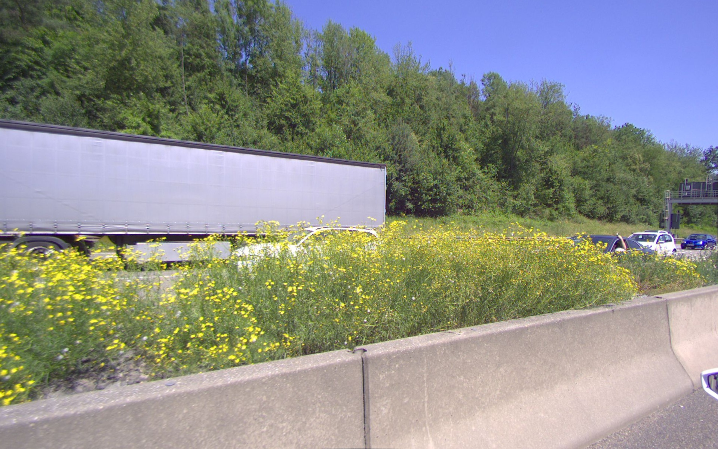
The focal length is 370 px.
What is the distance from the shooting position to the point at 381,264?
8.79ft

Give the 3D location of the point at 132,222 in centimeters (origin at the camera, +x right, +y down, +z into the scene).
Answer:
(-685, -14, 1102)

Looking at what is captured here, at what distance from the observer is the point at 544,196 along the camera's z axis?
60.2 m

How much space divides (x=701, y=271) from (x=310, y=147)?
107 feet

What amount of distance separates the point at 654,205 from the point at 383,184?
77.7 metres

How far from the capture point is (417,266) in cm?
288

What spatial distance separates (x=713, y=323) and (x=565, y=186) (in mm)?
57209

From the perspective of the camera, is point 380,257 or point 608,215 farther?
point 608,215

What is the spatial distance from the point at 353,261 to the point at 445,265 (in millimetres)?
750

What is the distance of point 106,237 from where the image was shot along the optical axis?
10.7m

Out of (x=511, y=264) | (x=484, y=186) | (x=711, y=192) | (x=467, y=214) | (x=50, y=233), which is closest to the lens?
(x=511, y=264)

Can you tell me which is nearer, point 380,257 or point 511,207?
point 380,257

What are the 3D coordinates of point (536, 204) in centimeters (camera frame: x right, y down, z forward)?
(2324, -285, 4891)

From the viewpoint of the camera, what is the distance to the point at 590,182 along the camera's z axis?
193 feet

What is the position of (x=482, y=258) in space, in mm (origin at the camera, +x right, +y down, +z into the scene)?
(1006, 248, 3056)

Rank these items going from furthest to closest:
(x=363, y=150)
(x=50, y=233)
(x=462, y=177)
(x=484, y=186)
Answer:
(x=484, y=186) > (x=462, y=177) > (x=363, y=150) > (x=50, y=233)

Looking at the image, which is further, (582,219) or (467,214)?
(582,219)

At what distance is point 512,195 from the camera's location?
4988cm

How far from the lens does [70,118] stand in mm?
22641

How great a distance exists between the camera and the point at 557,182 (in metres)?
56.1

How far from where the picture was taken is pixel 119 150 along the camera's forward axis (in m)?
10.8

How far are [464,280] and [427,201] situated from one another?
33.1 metres

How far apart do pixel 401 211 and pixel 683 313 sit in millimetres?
12682
